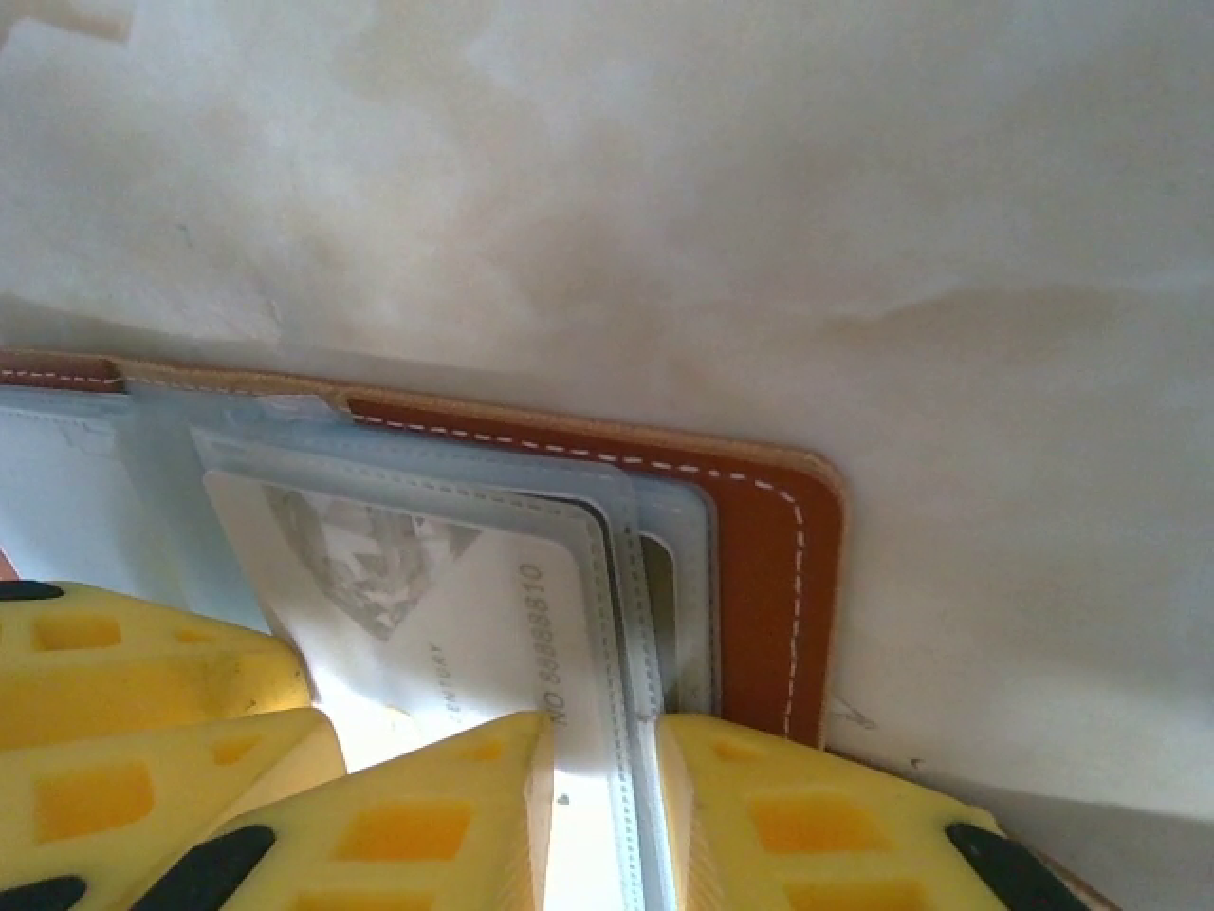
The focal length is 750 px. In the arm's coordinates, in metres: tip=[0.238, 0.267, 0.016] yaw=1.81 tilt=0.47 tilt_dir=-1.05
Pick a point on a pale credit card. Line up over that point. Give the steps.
Pale credit card: at (437, 608)
Spot straight below the gripper: (616, 739)
Gap right in the picture ≈ -0.025 m
Gap up in the picture ≈ 0.013 m
Picture right, in the arm's axes = (cos(yaw), sin(yaw)) = (cos(1.81), sin(1.81)) = (-0.237, 0.972)
Picture up, in the arm's axes = (-sin(yaw), cos(yaw)) = (-0.972, -0.237)
Move = gap right × picture right + gap up × picture up = -0.025 × (-0.237, 0.972) + 0.013 × (-0.972, -0.237) = (-0.007, -0.027) m
Target = tip + move = (0.238, 0.267) + (-0.007, -0.027) = (0.231, 0.240) m
Distance to move = √((-0.007)² + (-0.027)²) = 0.028 m
Lined up to begin with (within 0.02 m)? 0.028 ≥ 0.02, so no
